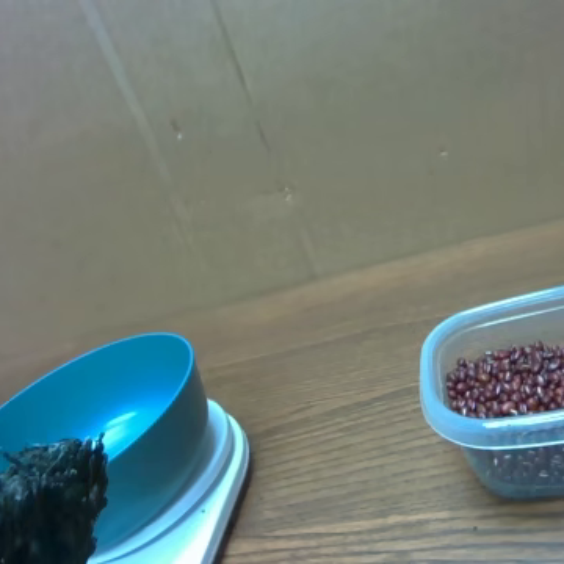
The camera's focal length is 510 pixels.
Q: How big is the gap between the gripper tips and the round blue bowl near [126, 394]? Round it. Don't use digits.
A: Fourteen inches
Q: How far is it, along the gripper's heading, from the fingertips to the white scale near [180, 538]? Round it. Don't use digits.
A: Six inches
Q: Please give the horizontal and the vertical move that line up the jaws with the white scale. Round it. Don't use digits.
A: Four inches left; eight inches down
